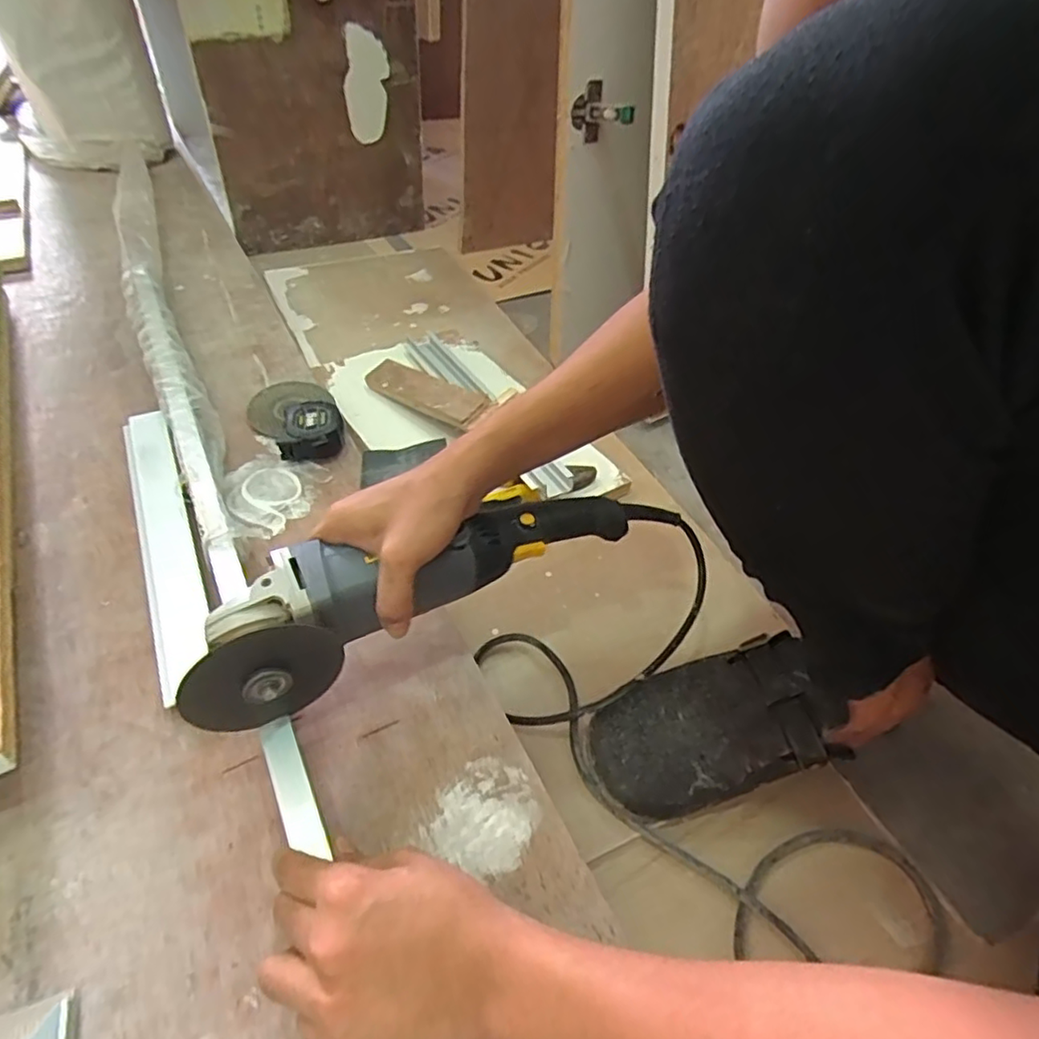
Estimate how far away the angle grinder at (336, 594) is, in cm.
47.1
